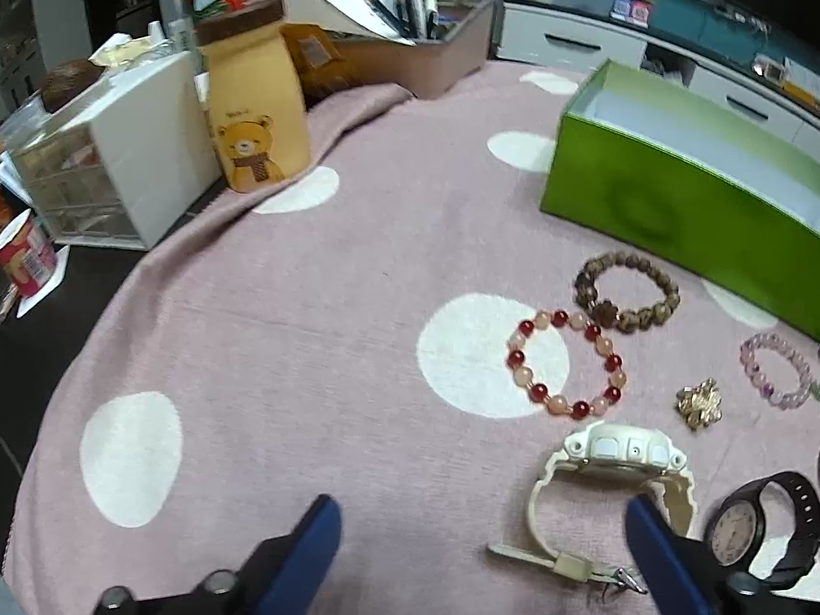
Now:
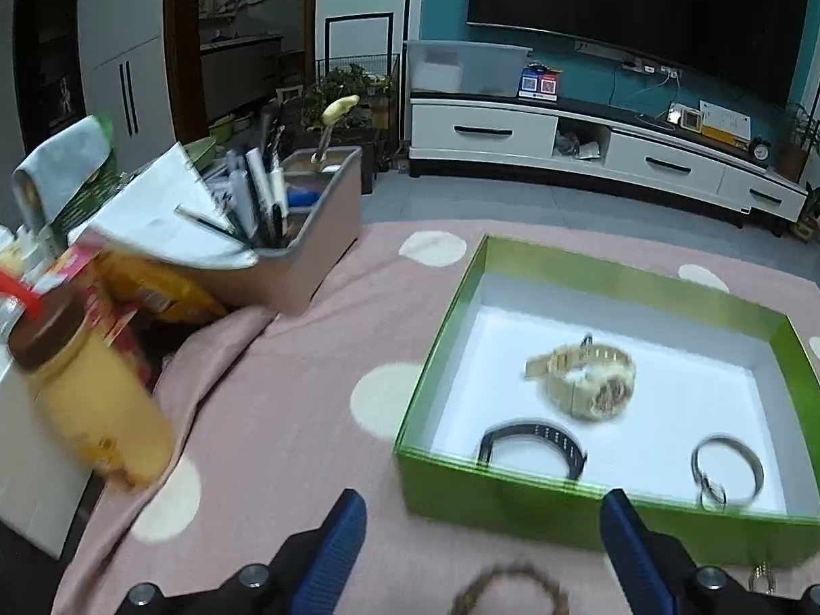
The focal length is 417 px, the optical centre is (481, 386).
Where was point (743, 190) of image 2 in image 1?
[816, 148]
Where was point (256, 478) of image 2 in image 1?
[399, 176]
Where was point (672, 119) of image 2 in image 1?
[757, 69]
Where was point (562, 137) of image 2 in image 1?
[648, 61]
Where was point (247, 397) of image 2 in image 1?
[390, 134]
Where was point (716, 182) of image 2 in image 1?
[792, 133]
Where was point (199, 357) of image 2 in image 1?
[345, 105]
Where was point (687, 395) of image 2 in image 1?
hidden
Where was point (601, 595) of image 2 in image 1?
[704, 304]
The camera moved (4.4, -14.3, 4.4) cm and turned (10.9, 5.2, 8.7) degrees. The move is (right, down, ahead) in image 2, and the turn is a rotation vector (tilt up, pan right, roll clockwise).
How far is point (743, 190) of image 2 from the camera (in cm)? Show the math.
Match in image 1: (816, 148)
Lens distortion: too large to triangulate
Estimated depth ≈ 157.4 cm
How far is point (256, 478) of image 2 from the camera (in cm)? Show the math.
Match in image 1: (399, 176)
Lens distortion: too large to triangulate
Estimated depth ≈ 23.3 cm
